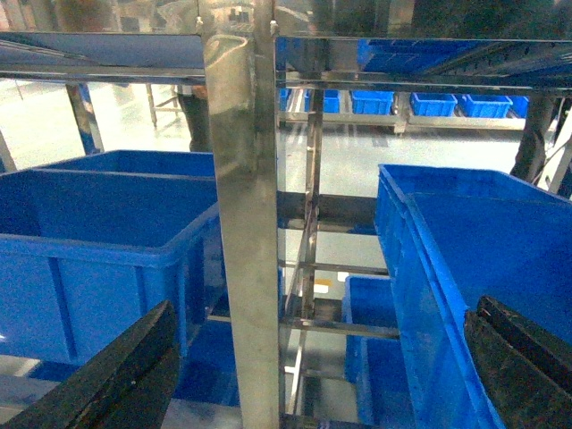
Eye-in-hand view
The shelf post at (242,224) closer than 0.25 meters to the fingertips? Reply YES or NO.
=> YES
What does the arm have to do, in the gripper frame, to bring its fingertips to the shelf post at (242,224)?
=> left: 0.040 meters; down: 0.046 meters; forward: 0.121 meters
